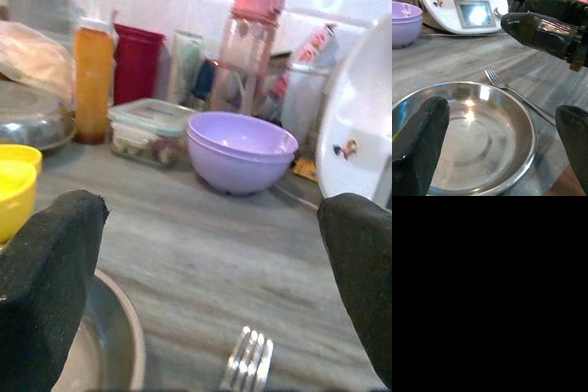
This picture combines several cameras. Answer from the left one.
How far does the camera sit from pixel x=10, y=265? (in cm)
The camera is 6.1cm from pixel x=10, y=265.
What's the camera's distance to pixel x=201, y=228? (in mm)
It's 339mm away.
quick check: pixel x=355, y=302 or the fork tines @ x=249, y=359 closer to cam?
Going with pixel x=355, y=302.
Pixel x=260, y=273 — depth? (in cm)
Its depth is about 29.2cm.
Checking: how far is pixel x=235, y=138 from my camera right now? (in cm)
I'd say 46.2cm.
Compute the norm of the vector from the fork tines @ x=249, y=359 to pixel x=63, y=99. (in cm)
41.1cm or so.
